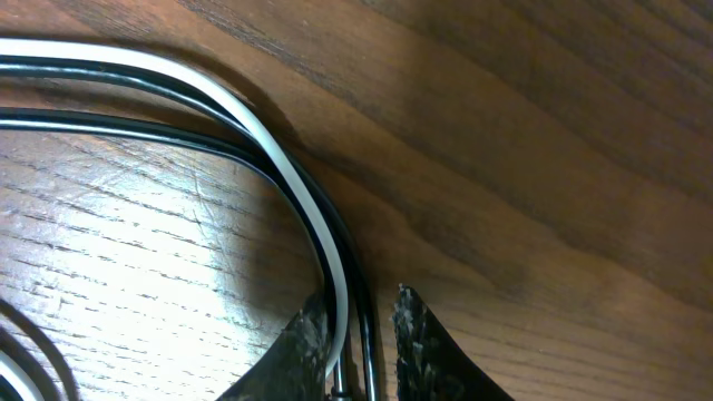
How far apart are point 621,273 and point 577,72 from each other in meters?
0.063

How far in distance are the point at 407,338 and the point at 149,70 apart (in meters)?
0.079

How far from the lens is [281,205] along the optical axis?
0.089 metres

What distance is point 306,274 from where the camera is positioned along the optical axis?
94mm

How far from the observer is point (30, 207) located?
0.081 metres

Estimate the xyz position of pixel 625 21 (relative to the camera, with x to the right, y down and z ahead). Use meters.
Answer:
(0.069, -0.045, 0.091)

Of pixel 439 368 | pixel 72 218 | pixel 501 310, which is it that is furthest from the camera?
pixel 501 310

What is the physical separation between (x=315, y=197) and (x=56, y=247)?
62 millimetres

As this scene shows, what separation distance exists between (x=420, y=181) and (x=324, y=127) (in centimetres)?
2.8

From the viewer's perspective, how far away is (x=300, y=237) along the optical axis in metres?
0.091

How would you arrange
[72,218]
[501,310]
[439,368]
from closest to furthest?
[439,368] < [72,218] < [501,310]

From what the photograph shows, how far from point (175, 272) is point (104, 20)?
2.27 inches

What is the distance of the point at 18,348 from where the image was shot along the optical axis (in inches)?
3.47

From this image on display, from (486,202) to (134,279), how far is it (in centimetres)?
9.2

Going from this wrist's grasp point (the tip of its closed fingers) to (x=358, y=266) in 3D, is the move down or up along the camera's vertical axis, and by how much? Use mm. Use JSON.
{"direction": "up", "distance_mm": 17}

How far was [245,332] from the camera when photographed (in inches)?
3.78

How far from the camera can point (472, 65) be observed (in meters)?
0.088

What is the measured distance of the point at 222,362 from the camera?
0.097m

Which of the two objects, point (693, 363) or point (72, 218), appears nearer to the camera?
point (72, 218)

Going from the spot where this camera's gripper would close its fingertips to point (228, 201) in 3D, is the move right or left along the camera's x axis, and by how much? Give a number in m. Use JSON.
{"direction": "left", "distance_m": 0.030}

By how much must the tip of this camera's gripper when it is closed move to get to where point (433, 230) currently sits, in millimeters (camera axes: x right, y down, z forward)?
(22, -27, 2)

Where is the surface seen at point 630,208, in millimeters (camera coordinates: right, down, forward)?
(81, 3, 105)

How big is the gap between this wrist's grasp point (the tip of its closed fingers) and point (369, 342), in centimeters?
0.7

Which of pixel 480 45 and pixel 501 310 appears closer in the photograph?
pixel 480 45

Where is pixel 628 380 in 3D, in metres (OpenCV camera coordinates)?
(0.094, 0.062, 0.122)

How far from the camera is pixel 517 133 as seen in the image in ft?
0.307

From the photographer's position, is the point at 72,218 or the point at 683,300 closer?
the point at 72,218
